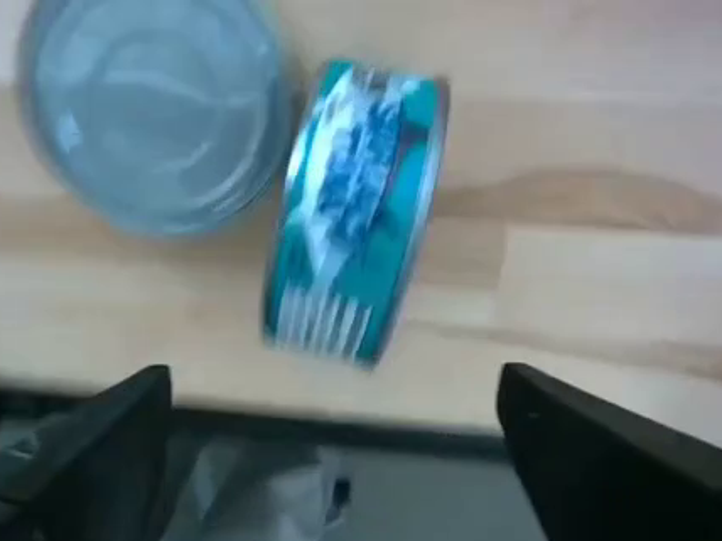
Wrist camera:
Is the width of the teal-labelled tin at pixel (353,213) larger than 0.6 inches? Yep
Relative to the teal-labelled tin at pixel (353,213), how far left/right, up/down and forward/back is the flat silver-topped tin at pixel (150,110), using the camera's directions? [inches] Left by 2.2 inches, up by 1.5 inches, forward by 1.8 inches
